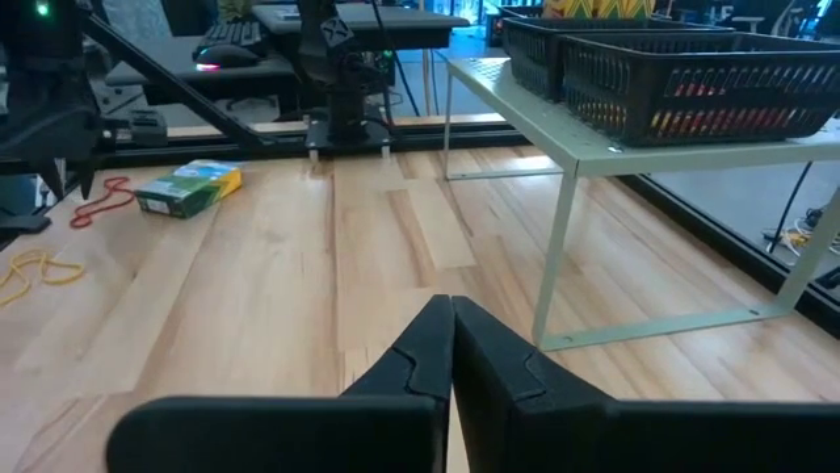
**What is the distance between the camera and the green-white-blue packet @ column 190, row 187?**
19.5 in.

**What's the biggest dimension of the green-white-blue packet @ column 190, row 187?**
4.6 in.

